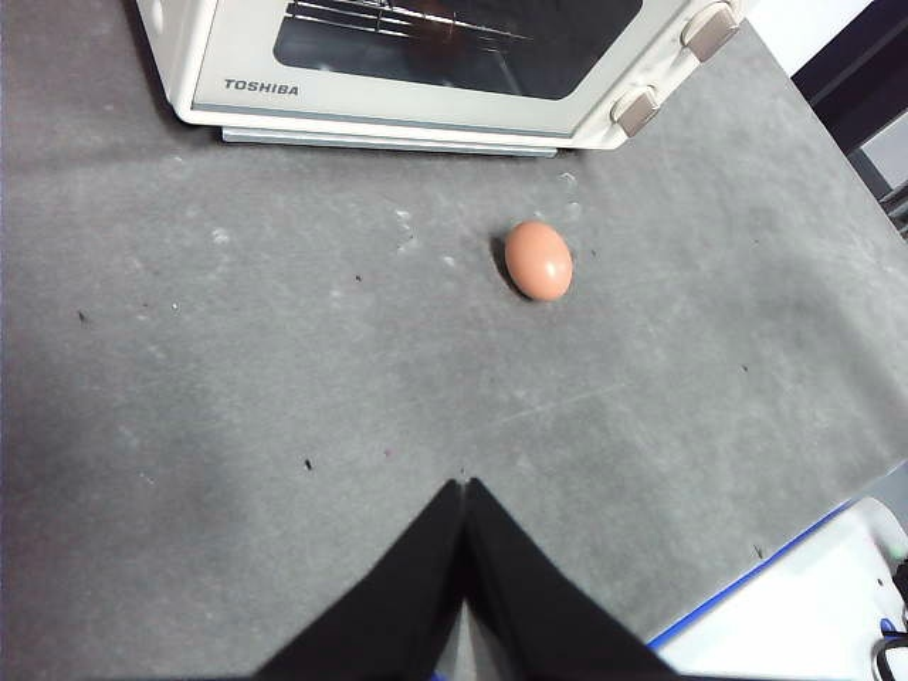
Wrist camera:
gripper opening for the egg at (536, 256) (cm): 4.5
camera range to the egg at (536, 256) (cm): 43.4
